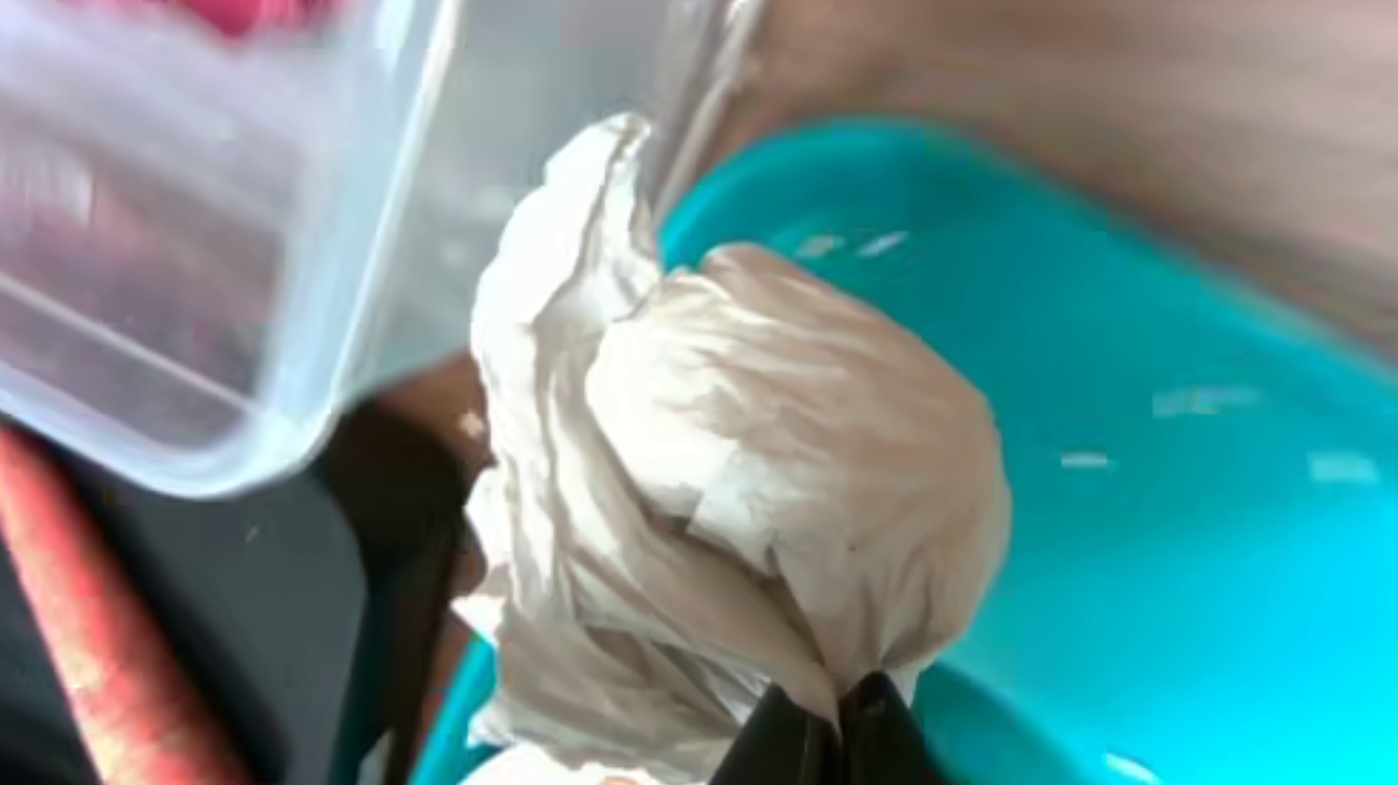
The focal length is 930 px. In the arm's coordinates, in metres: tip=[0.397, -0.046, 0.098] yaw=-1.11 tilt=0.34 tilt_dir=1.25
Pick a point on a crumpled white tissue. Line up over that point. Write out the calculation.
Crumpled white tissue: pixel (734, 483)
Spot straight below the gripper: (953, 442)
Offset right in the picture ≈ -0.011 m
Offset up in the picture ≈ 0.023 m (as if seen from straight overhead; perspective puts the point's pixel below the landing spot)
Picture right, in the arm's axes = (cos(yaw), sin(yaw)) = (cos(-1.11), sin(-1.11)) = (0.445, -0.896)
Picture up, in the arm's axes = (-sin(yaw), cos(yaw)) = (0.896, 0.445)
Move = offset right * picture right + offset up * picture up = -0.011 * (0.445, -0.896) + 0.023 * (0.896, 0.445) = (0.016, 0.020) m
Goal = tip + move = (0.397, -0.046) + (0.016, 0.020) = (0.413, -0.026) m
Length of the move = sqrt(0.016^2 + 0.020^2) = 0.026 m
Lined up to begin with (within 0.02 m)? 0.026 >= 0.02, so no
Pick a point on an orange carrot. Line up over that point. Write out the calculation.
Orange carrot: pixel (95, 635)
Spot straight below the gripper: (953, 442)
Offset right in the picture ≈ -0.226 m
Offset up in the picture ≈ -0.068 m
Picture right, in the arm's axes = (cos(yaw), sin(yaw)) = (cos(-1.11), sin(-1.11)) = (0.445, -0.896)
Picture up, in the arm's axes = (-sin(yaw), cos(yaw)) = (0.896, 0.445)
Move = offset right * picture right + offset up * picture up = -0.226 * (0.445, -0.896) + (-0.068) * (0.896, 0.445) = (-0.161, 0.172) m
Goal = tip + move = (0.397, -0.046) + (-0.161, 0.172) = (0.236, 0.126) m
Length of the move = sqrt((-0.161)^2 + 0.172^2) = 0.236 m
Lined up to begin with (within 0.02 m)? 0.236 >= 0.02, so no
